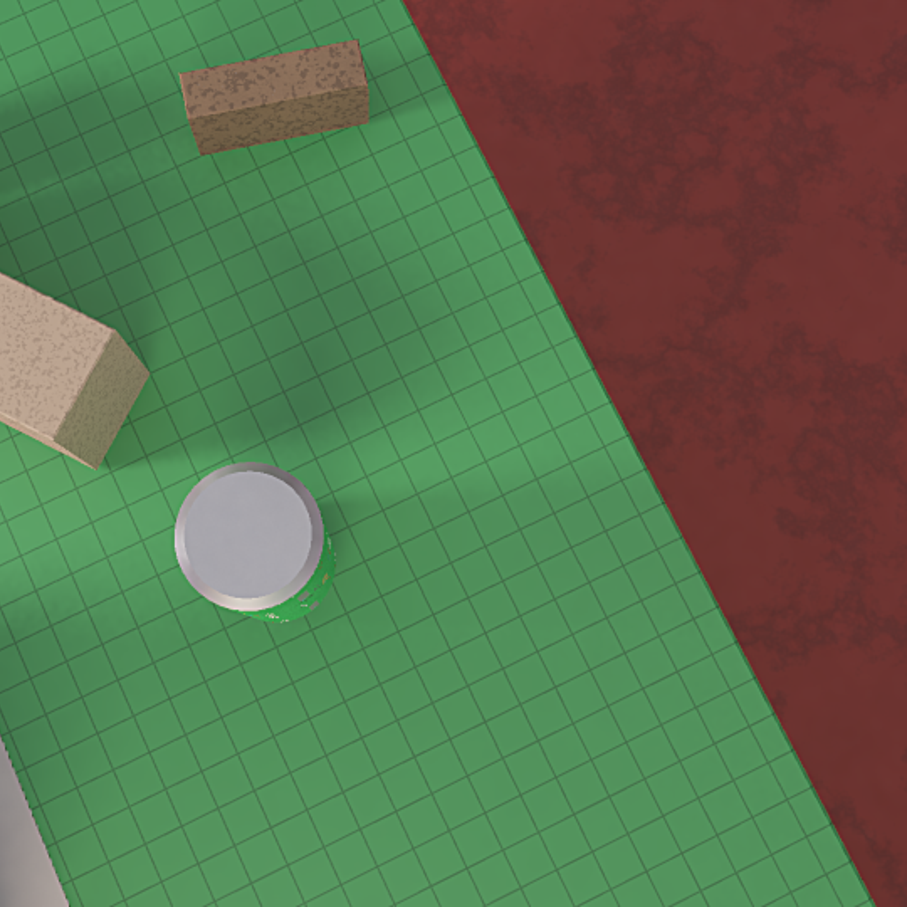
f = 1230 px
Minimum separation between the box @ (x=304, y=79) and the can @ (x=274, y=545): 7 inches
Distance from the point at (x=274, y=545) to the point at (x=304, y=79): 9 inches
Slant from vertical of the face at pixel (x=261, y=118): 0°
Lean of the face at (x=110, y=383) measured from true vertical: 0°
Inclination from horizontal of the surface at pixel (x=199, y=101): 0°
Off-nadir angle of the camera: 10°
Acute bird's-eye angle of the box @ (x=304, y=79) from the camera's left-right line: 12°
